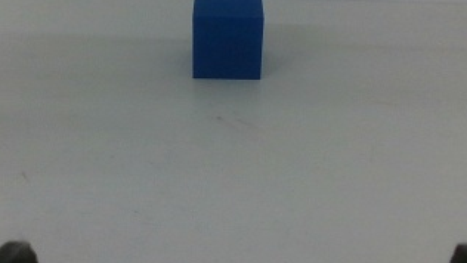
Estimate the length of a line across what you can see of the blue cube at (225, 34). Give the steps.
Real size ≈ 4.9 cm
Endpoints: (192, 34), (262, 34)
Apparent size = 262 − 192 = 70 px
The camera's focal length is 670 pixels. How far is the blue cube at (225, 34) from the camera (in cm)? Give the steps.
Distance from the camera = focal length × real size / apparent size = 670 × 4.9 / 70 = 46.9 cm
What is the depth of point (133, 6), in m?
0.616
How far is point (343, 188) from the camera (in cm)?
38.7
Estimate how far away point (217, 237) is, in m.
0.349
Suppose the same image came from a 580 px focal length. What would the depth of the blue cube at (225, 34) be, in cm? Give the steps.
Distance from the camera = focal length × real size / apparent size = 580 × 4.9 / 70 = 40.6 cm
